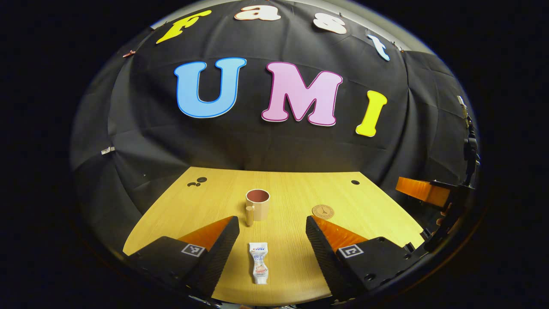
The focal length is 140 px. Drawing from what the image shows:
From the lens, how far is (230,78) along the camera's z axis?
458 mm

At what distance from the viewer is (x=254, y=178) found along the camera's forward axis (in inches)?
26.40

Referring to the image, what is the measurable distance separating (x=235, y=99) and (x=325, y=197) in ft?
2.034

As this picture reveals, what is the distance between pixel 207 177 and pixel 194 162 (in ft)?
0.456

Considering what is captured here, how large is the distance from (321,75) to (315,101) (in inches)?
5.82

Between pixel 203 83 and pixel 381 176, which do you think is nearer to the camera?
pixel 203 83

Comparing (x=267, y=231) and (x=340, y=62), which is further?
(x=340, y=62)

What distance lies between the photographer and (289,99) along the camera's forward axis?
1.743 ft

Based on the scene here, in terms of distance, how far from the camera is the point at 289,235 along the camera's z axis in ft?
1.195

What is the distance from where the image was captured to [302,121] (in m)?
0.592

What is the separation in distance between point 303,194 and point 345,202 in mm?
201

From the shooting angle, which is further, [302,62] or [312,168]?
[312,168]

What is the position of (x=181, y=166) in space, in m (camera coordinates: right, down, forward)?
(-0.538, 0.055, 0.663)

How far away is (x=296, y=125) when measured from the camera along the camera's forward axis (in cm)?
60.1

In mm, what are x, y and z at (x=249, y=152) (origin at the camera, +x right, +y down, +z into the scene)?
(-120, -32, 670)

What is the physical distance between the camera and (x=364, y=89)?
51.6 centimetres

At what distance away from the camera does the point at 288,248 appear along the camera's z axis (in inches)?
12.41
